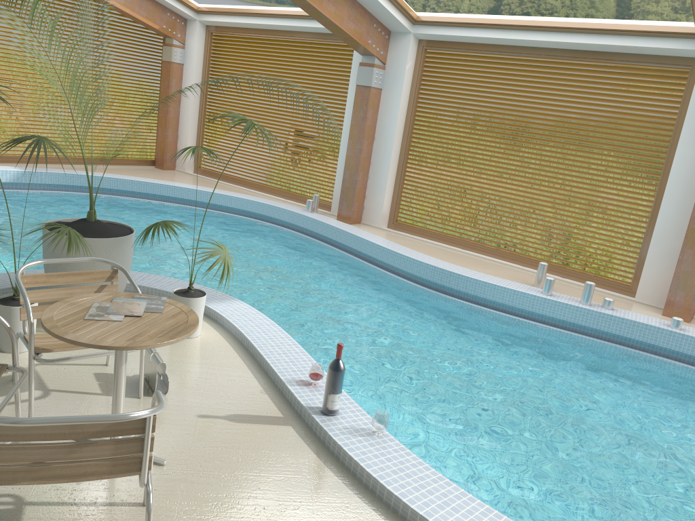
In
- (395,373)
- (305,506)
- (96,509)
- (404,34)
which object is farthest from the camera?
(404,34)

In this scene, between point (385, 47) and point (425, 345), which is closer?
point (425, 345)

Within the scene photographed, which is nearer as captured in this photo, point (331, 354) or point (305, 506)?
point (305, 506)

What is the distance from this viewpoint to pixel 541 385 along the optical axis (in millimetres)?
5272

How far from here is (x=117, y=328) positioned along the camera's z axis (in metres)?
2.71

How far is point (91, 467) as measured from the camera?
7.00 ft

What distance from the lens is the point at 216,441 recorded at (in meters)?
3.24

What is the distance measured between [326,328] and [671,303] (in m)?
4.23

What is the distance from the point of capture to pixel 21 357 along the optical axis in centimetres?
382

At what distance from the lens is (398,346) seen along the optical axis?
5.66 m

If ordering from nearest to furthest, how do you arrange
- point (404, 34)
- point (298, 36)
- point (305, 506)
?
point (305, 506) < point (404, 34) < point (298, 36)

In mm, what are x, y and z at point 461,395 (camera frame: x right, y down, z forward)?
(918, 1087, 4834)

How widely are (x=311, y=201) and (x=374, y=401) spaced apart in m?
5.79

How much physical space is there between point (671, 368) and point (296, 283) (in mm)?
4138

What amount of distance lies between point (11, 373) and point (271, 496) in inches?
73.8

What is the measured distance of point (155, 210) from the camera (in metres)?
9.88

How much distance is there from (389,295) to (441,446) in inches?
129

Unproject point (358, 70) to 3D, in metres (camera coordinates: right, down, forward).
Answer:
(0.16, -2.98, 9.41)

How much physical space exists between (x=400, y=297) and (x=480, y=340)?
51.9 inches

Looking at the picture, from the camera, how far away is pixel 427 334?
20.1 ft

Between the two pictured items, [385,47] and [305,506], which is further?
[385,47]

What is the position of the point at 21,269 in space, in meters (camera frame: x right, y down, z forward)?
(-1.80, 0.05, 3.31)

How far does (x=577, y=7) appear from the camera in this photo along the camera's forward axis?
15.1 metres
